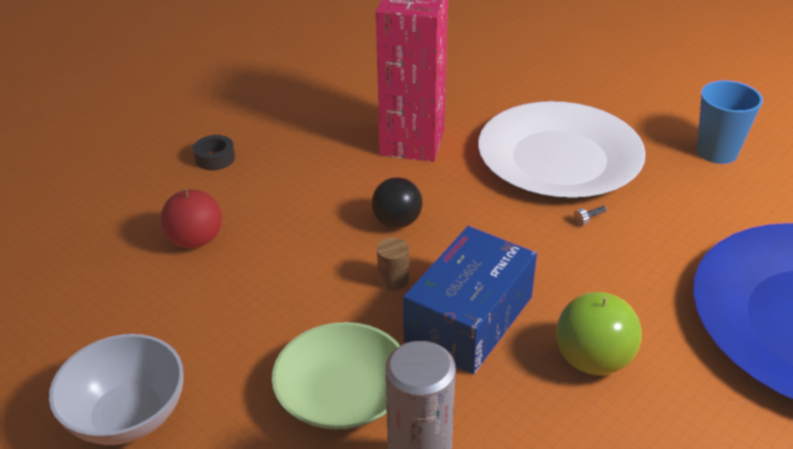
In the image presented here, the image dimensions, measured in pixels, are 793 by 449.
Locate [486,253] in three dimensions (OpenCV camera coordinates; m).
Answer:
(0.088, 0.028, 0.884)

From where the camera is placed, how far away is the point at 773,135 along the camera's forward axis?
1141mm

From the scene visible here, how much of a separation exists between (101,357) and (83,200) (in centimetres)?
28.6

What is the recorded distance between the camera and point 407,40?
1007 mm

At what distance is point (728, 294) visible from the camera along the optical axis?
0.91 m

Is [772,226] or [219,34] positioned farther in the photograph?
[219,34]

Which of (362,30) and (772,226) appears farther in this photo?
(362,30)

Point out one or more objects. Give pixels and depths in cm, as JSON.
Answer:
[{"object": "bolt", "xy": [585, 215], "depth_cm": 99.8}, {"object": "box", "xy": [411, 77], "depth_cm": 103.5}]

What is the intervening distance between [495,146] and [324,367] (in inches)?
15.44

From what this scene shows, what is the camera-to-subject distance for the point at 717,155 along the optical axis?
108.8cm

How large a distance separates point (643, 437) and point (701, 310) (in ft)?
0.52

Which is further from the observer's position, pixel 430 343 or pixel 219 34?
pixel 219 34

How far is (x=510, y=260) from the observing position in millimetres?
875

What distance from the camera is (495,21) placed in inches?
54.40

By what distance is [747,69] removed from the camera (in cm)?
126.5

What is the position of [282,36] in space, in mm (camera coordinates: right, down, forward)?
(-170, -282, 1356)

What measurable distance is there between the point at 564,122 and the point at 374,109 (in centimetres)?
24.8

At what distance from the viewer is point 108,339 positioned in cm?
82.9
